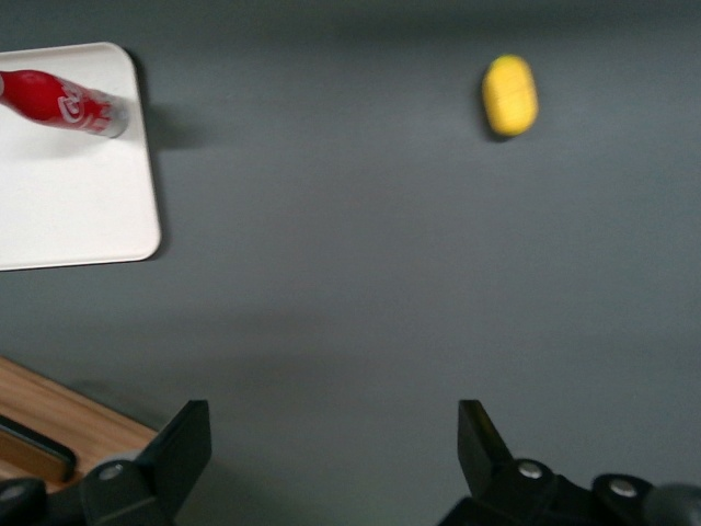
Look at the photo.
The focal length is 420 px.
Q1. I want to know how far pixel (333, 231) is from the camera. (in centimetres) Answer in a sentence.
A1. Pixel (333, 231) sits about 54.5cm away.

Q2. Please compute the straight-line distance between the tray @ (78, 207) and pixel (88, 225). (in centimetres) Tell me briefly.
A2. About 2.5cm apart.

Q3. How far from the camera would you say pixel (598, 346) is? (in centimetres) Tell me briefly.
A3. Roughly 56.1cm from the viewpoint.

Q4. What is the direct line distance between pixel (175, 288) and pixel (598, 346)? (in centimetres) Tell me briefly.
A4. 57.1cm

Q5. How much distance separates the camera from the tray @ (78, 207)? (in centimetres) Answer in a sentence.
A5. Its depth is about 54.9cm.

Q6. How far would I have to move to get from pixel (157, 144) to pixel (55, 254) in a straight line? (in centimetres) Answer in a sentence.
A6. It comes to 20.7cm.

